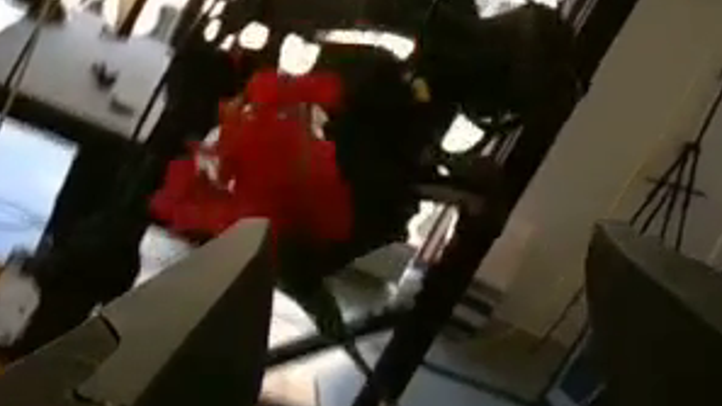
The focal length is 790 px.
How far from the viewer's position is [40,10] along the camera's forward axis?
1453 millimetres

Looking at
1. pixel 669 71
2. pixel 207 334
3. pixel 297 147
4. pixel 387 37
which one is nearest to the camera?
pixel 207 334

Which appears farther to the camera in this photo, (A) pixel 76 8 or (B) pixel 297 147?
(A) pixel 76 8

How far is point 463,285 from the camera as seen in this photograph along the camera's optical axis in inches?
34.29

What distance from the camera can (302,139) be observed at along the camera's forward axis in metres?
0.47

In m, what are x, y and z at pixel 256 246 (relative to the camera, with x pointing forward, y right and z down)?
(0.096, -0.013, 0.005)

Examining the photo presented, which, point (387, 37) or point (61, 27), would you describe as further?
point (61, 27)

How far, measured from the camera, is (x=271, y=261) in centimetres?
10.5

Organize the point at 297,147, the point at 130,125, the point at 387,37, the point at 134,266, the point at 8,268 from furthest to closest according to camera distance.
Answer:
the point at 130,125 > the point at 8,268 > the point at 134,266 > the point at 387,37 > the point at 297,147

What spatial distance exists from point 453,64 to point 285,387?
0.63 m

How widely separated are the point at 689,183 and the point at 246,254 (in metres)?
3.85

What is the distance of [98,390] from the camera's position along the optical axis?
0.06m

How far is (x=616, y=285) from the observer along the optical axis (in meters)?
0.10

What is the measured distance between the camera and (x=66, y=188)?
3.937 ft

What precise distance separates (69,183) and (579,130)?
2760 mm

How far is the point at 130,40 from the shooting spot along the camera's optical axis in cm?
156.2

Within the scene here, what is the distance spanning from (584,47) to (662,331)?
730mm

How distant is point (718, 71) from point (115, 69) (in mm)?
2924

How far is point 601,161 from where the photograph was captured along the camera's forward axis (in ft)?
11.91

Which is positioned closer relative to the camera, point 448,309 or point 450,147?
point 450,147

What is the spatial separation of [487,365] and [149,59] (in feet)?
8.27

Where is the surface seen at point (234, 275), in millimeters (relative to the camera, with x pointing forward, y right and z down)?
(86, -14, 8)

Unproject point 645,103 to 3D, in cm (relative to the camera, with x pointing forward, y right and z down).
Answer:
(353.2, 129.0, -45.4)
